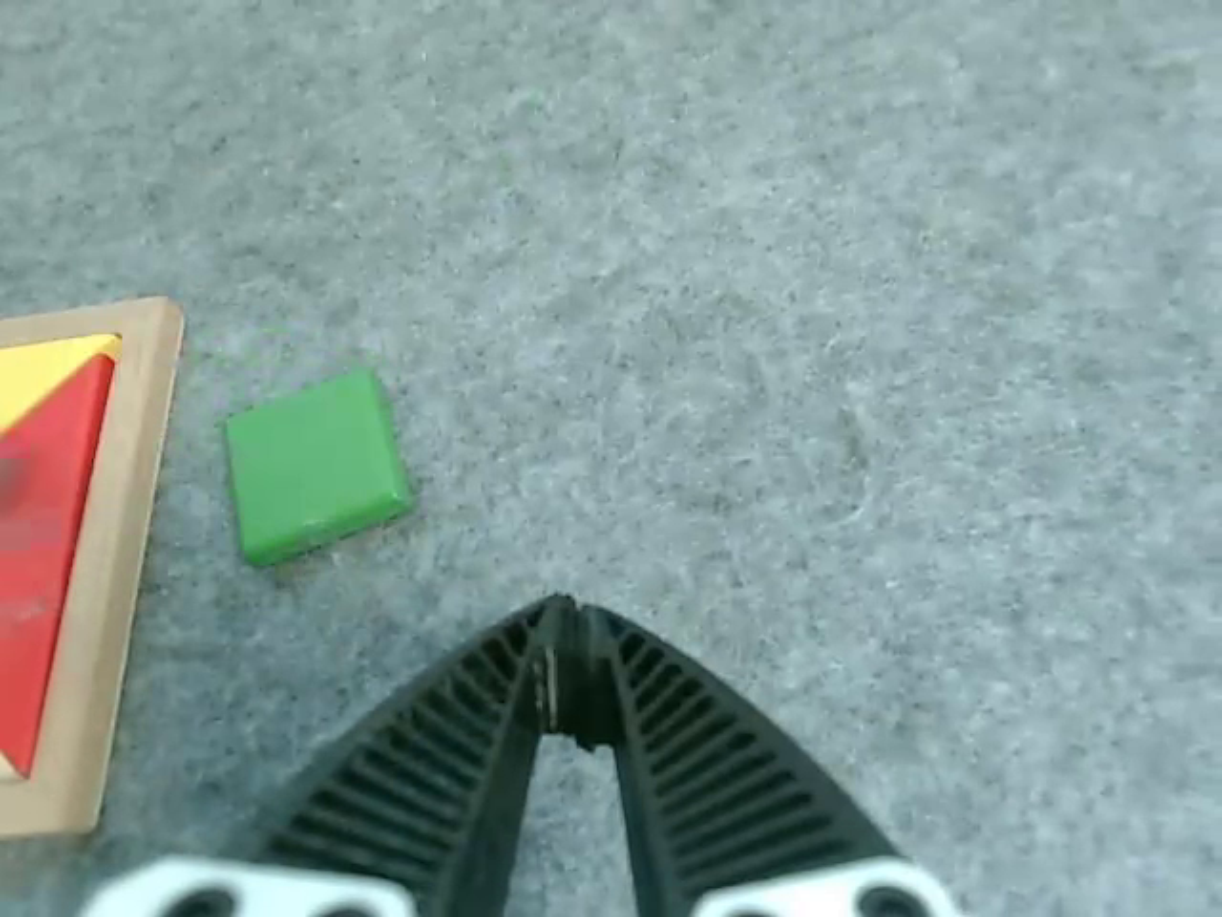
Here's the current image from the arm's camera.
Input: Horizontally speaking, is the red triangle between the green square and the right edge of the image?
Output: no
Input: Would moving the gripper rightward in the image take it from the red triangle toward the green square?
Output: yes
